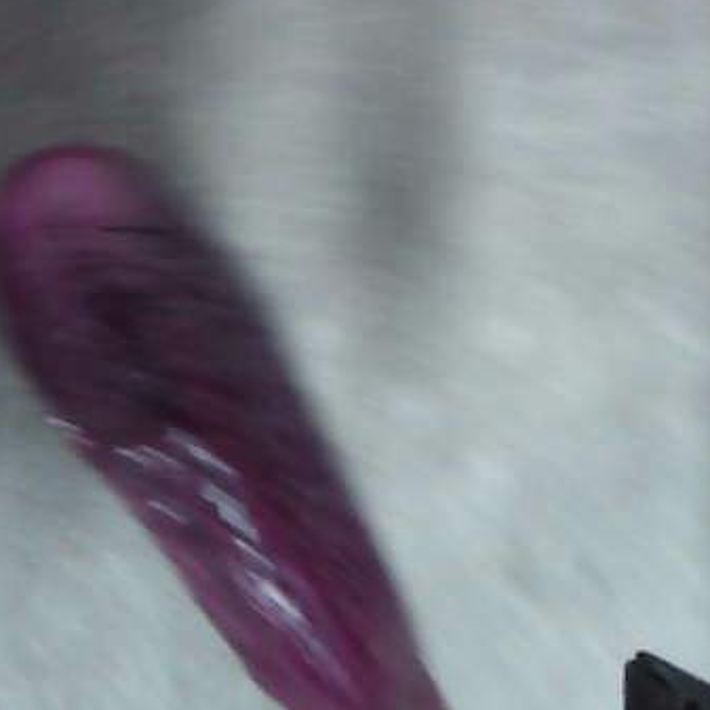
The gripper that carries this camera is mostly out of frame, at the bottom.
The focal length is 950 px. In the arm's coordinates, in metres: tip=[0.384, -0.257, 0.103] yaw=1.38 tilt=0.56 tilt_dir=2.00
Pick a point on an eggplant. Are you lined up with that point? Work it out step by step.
Eggplant: at (220, 485)
Spot straight below the gripper: (131, 604)
Error right in the image ≈ 0.006 m
Error up in the image ≈ 0.027 m
Image right, in the arm's axes = (cos(yaw), sin(yaw)) = (cos(1.38), sin(1.38)) = (0.190, 0.982)
Image up, in the arm's axes = (-sin(yaw), cos(yaw)) = (-0.982, 0.190)
Move = error right · image right + error up · image up = 0.006 · (0.190, 0.982) + 0.027 · (-0.982, 0.190) = (-0.025, 0.011) m
Target = tip + move = (0.384, -0.257) + (-0.025, 0.011) = (0.359, -0.246) m
Distance to move = √((-0.025)² + 0.011²) = 0.027 m
Lined up (within 0.02 m)? 0.027 ≥ 0.02, so no
